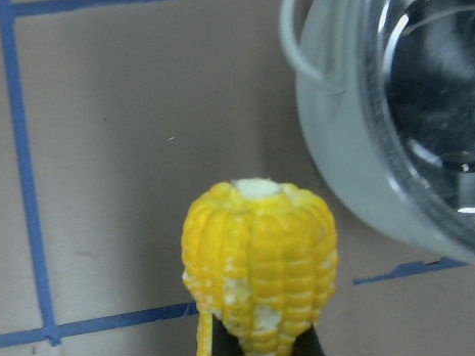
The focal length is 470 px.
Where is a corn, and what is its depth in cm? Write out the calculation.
Pixel: (259, 258)
Edge pixels: (194, 297), (328, 297)
Apparent size = 328 - 194 = 134 px
Actual size ≈ 4.1 cm
Distance = focal length × actual size / apparent size = 470 × 4.1 / 134 = 14.4 cm
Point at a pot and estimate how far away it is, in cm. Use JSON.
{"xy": [419, 57], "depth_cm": 33.6}
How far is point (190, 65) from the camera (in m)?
0.360
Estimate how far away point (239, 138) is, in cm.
36.6
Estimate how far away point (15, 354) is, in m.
0.360
